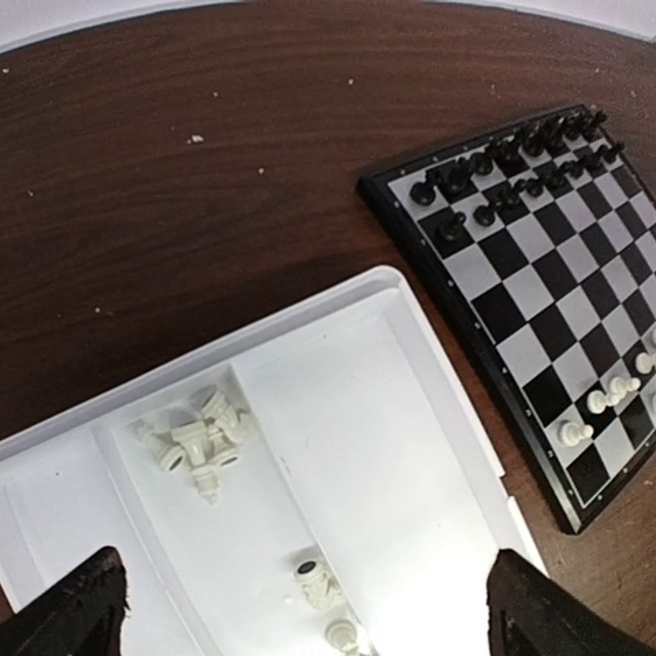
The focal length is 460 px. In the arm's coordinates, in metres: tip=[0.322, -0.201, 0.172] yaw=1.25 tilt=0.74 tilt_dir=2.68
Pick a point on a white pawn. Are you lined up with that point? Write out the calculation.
White pawn: pixel (571, 433)
Where the gripper would land if lowered vertically: (272, 520)
Offset right in the image ≈ 0.190 m
Offset up in the image ≈ 0.044 m
Image right, in the arm's axes = (cos(yaw), sin(yaw)) = (cos(1.25), sin(1.25)) = (0.315, 0.949)
Image up, in the arm's axes = (-sin(yaw), cos(yaw)) = (-0.949, 0.315)
Move = offset right × image right + offset up × image up = 0.190 × (0.315, 0.949) + 0.044 × (-0.949, 0.315) = (0.018, 0.194) m
New position = tip + move = (0.322, -0.201) + (0.018, 0.194) = (0.340, -0.007) m
Distance to move = √(0.018² + 0.194²) = 0.195 m
Lined up (within 0.02 m)? 0.195 ≥ 0.02, so no
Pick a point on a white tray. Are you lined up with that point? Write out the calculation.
White tray: pixel (371, 470)
Where the gripper would land if lowered vertically: (272, 520)
Offset right in the image ≈ 0.057 m
Offset up in the image ≈ 0.028 m
Image right, in the arm's axes = (cos(yaw), sin(yaw)) = (cos(1.25), sin(1.25)) = (0.315, 0.949)
Image up, in the arm's axes = (-sin(yaw), cos(yaw)) = (-0.949, 0.315)
Move = offset right × image right + offset up × image up = 0.057 × (0.315, 0.949) + 0.028 × (-0.949, 0.315) = (-0.009, 0.063) m
New position = tip + move = (0.322, -0.201) + (-0.009, 0.063) = (0.313, -0.138) m
Distance to move = √((-0.009)² + 0.063²) = 0.064 m
Lined up (within 0.02 m)? 0.064 ≥ 0.02, so no
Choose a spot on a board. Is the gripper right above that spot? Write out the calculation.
Board: pixel (551, 294)
Where the gripper would land if lowered vertically: (272, 520)
Offset right in the image ≈ 0.191 m
Offset up in the image ≈ 0.142 m
Image right, in the arm's axes = (cos(yaw), sin(yaw)) = (cos(1.25), sin(1.25)) = (0.315, 0.949)
Image up, in the arm's axes = (-sin(yaw), cos(yaw)) = (-0.949, 0.315)
Move = offset right × image right + offset up × image up = 0.191 × (0.315, 0.949) + 0.142 × (-0.949, 0.315) = (-0.075, 0.226) m
New position = tip + move = (0.322, -0.201) + (-0.075, 0.226) = (0.247, 0.025) m
Distance to move = √((-0.075)² + 0.226²) = 0.238 m
Lined up (within 0.02 m)? 0.238 ≥ 0.02, so no
